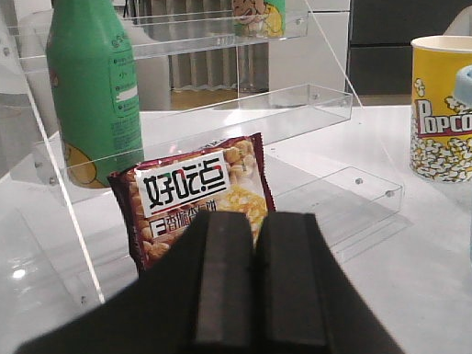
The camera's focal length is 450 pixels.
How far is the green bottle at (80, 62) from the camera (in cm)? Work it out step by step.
True span ≈ 6.3 cm
Edges: (49, 68), (132, 55)
Span in pixels = √((132 − 49)² + (68 − 55)²) = 84 px
Depth = focal length × true span ÷ span in pixels = 450 × 6.3 ÷ 84 = 33.8 cm
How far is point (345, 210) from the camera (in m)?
0.540
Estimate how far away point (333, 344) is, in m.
0.069
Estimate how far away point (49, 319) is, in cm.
37.6
